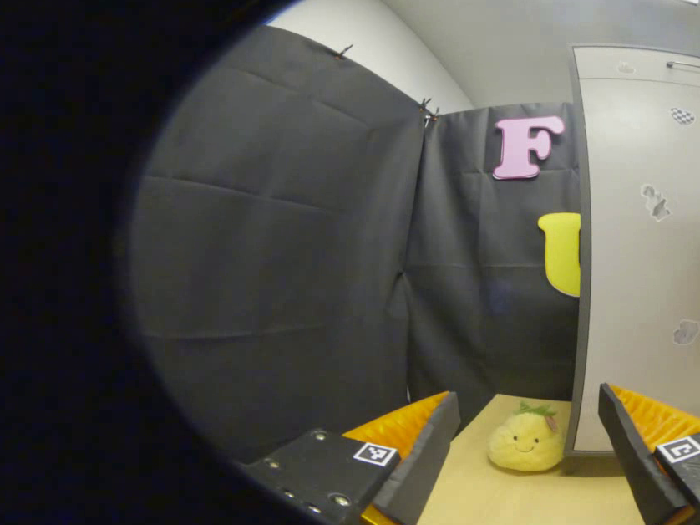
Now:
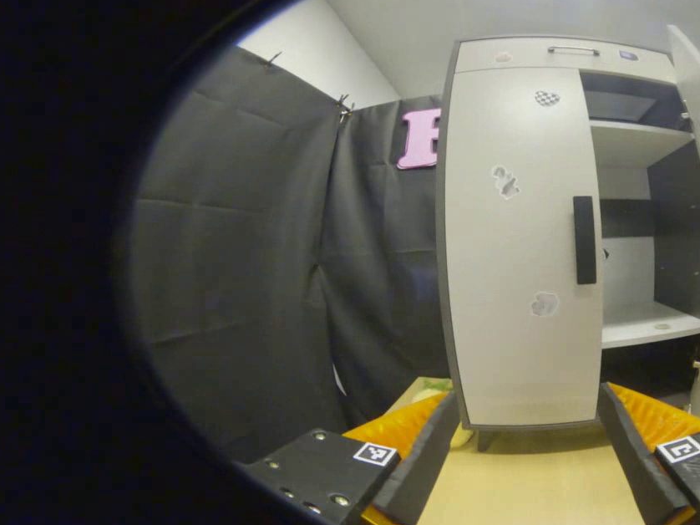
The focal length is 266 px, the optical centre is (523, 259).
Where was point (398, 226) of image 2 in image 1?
[496, 238]
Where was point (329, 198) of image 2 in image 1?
[417, 204]
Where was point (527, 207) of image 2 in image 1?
[678, 231]
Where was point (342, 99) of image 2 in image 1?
[425, 102]
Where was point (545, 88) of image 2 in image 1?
[677, 105]
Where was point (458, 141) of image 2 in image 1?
[599, 154]
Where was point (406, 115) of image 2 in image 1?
[499, 123]
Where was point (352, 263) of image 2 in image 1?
[442, 274]
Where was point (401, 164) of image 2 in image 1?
[497, 174]
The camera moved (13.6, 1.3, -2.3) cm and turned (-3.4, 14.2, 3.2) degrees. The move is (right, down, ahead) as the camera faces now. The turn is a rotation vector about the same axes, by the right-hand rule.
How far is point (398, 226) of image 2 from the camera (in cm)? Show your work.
Match in image 1: (496, 238)
Lens distortion: too large to triangulate
Estimated depth: about 93.2 cm
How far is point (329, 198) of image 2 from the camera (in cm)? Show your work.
Match in image 1: (417, 204)
Lens distortion: too large to triangulate
Estimated depth: about 85.8 cm
